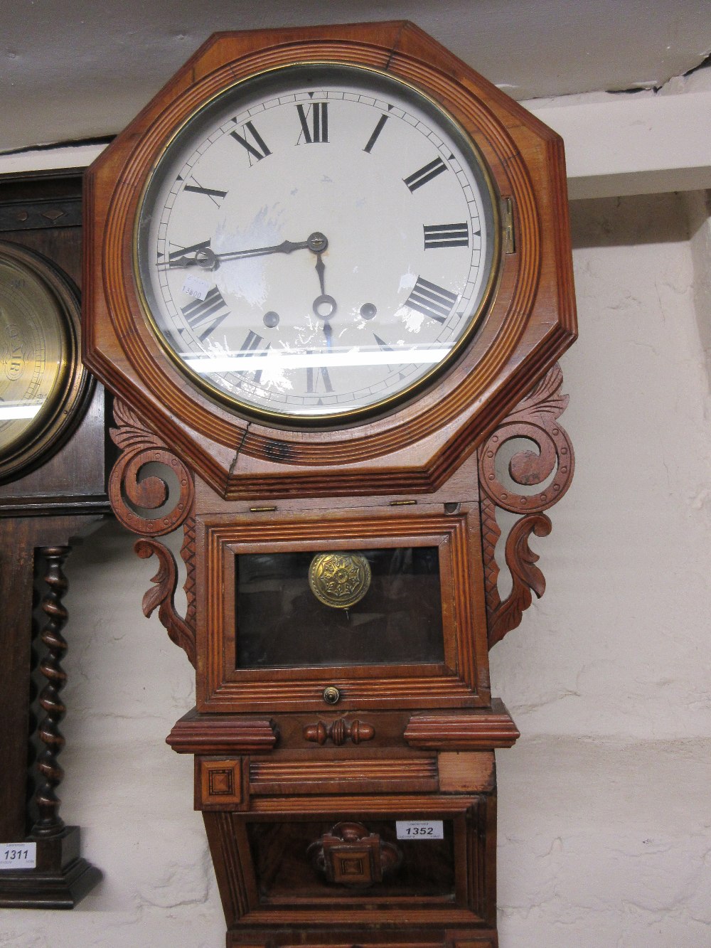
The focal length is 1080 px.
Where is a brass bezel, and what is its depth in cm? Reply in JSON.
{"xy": [394, 398], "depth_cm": 90.7}
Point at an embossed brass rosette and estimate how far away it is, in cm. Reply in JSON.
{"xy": [340, 578], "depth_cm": 91.8}
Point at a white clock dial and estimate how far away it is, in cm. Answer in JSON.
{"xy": [317, 244], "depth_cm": 94.2}
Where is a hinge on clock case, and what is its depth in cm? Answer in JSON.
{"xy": [508, 225], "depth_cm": 92.3}
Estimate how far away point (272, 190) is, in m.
0.958
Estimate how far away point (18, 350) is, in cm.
112.0
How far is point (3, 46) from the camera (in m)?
1.065
